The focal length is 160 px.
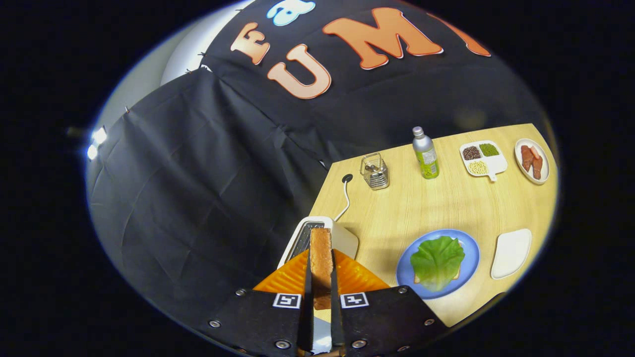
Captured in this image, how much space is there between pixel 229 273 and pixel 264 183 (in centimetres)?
59.2

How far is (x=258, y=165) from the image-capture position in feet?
2.795

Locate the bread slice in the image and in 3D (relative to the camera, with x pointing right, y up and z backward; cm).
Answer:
(321, 258), at (0.0, -6.2, -10.9)

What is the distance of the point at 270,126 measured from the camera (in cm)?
88.3

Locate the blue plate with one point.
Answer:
(471, 260)

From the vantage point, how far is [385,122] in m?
0.656

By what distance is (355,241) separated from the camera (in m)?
0.424

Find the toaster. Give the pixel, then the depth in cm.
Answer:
(342,237), 37.1 cm

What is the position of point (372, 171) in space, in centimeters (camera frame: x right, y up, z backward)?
(16.4, 5.1, -50.7)

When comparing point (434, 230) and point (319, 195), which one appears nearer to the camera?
point (434, 230)

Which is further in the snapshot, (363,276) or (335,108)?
(335,108)

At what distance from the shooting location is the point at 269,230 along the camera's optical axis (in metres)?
0.816

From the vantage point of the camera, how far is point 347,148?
3.094 ft

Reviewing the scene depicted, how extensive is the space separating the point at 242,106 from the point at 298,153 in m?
0.498

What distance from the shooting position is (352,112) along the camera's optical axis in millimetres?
682

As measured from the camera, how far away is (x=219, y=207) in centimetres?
65.6

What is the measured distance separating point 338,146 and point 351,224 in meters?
0.608

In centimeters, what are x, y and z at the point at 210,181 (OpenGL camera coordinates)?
(-53.0, 1.9, -64.9)

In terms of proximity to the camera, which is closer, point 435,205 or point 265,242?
point 435,205

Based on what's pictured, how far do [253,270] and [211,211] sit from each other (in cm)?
40.3
